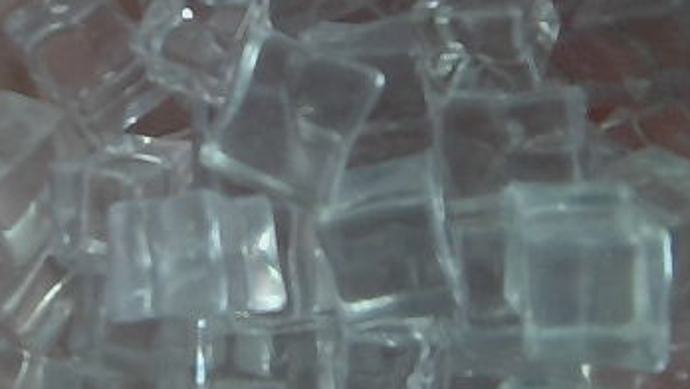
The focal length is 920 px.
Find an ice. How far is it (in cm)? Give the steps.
Pixel: (193, 253)
Opposite edges: (110, 261), (276, 247)
Size in the image = sqrt((276 - 110)^2 + (261 - 247)^2) = 167 px
Real size ≈ 2.8 cm
Distance = focal length * real size / size in the image = 920 * 2.8 / 167 = 15.4 cm
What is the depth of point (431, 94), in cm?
15.6
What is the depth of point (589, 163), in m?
0.163
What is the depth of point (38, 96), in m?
0.177
